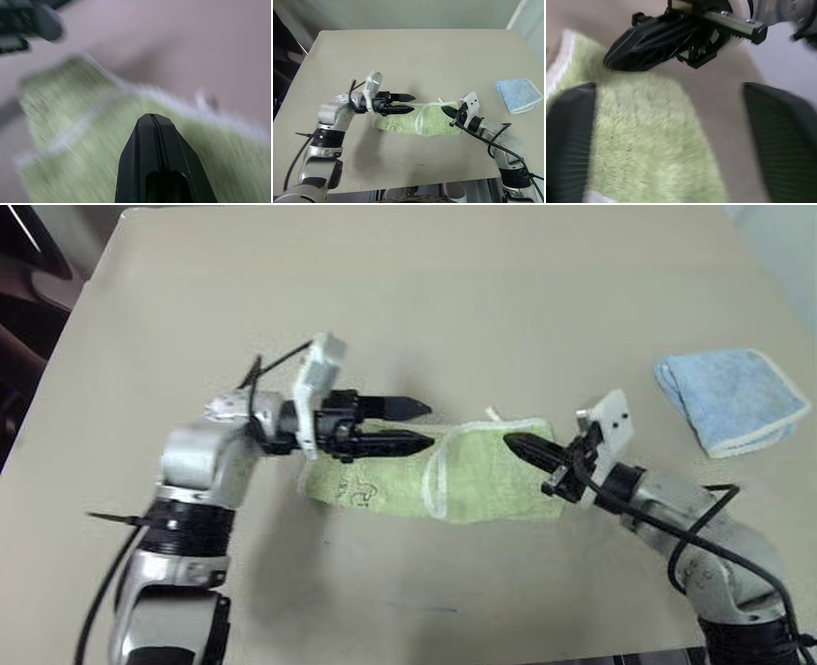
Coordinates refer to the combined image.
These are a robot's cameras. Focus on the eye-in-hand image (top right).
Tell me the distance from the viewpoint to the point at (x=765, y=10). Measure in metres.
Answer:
0.285 m
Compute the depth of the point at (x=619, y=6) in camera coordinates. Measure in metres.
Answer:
0.381 m
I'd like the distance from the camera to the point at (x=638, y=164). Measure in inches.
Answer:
7.6 in
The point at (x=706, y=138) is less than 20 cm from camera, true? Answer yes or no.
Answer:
no
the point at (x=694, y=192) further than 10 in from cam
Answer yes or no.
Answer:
no
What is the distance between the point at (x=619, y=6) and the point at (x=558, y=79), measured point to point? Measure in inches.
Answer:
8.1 in
